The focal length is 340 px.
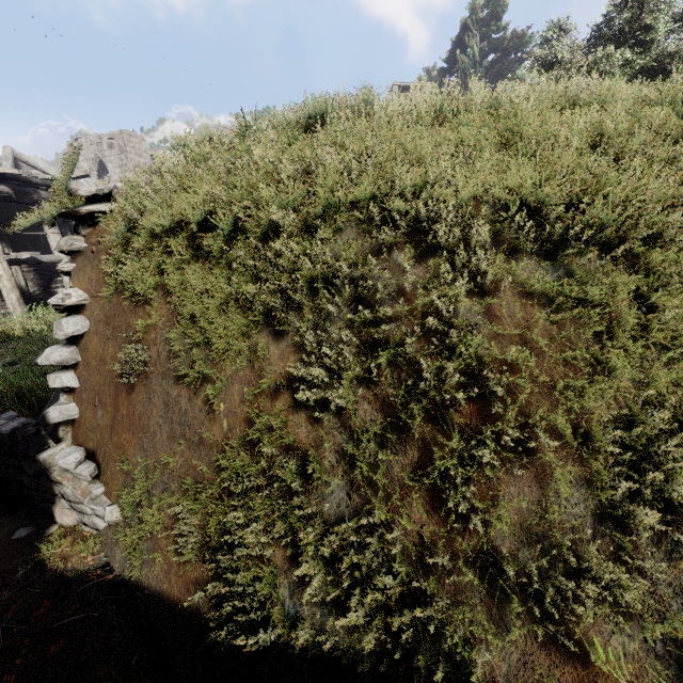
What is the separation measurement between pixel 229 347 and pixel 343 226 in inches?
44.0

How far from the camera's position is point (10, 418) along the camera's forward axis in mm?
3266

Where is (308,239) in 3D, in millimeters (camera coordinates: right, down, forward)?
(-208, -653, 2188)

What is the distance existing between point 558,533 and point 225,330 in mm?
2081

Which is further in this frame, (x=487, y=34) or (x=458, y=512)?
(x=487, y=34)

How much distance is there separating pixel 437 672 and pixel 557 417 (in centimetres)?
114

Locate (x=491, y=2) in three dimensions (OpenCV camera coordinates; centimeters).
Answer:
(1233, -2786, 2808)

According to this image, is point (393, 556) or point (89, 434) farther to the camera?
point (89, 434)

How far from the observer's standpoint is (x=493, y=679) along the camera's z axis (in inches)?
52.1

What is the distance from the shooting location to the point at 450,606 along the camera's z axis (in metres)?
1.47

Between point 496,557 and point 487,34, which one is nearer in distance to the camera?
point 496,557

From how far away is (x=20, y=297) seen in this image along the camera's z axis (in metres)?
10.9

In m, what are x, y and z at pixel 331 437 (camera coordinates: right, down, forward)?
(-0.06, 0.53, 1.91)

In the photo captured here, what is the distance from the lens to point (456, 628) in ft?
4.77

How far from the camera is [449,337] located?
1828mm

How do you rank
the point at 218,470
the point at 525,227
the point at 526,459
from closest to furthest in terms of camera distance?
the point at 526,459 → the point at 525,227 → the point at 218,470

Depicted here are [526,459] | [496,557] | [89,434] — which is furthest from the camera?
[89,434]

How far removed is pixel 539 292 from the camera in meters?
1.79

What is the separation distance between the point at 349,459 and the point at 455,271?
1207mm

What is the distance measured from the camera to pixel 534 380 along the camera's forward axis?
1681 mm

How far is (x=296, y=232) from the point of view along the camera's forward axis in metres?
2.23

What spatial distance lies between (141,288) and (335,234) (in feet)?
5.63

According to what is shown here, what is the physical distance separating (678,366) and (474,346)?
85 centimetres
